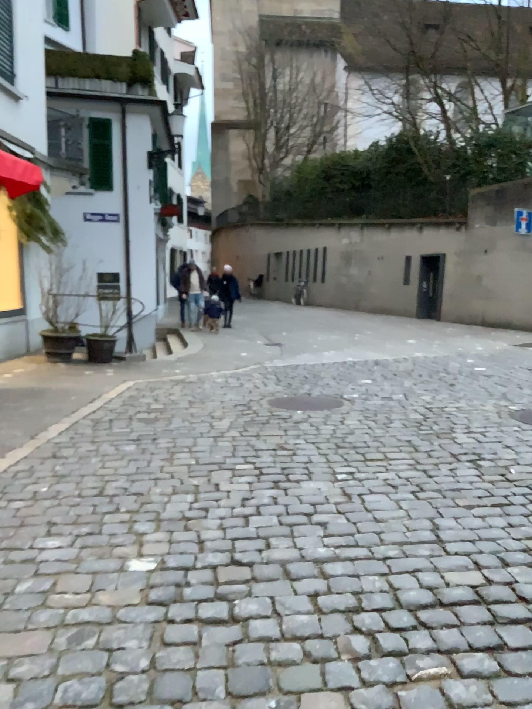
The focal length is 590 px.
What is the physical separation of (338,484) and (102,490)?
139cm

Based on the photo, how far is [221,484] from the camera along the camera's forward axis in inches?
140

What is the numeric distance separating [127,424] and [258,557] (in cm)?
253

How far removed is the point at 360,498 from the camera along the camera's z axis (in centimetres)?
334

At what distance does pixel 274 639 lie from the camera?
2074 mm

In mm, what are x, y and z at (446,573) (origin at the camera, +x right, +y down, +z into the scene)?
(764, 955, 2502)

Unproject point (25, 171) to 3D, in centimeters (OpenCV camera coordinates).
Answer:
(-141, -103, 348)

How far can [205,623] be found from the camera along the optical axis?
2170 mm

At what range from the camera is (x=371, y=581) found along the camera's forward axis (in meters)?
2.44

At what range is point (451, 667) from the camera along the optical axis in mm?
1931

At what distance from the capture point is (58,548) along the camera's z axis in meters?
2.73

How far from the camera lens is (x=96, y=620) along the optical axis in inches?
85.9

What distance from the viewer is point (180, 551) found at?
2.71 metres

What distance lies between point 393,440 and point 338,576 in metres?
2.10

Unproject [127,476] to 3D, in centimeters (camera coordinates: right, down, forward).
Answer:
(-86, 81, 370)

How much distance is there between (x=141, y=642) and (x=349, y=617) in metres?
0.75

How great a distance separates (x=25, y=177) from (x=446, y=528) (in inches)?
119
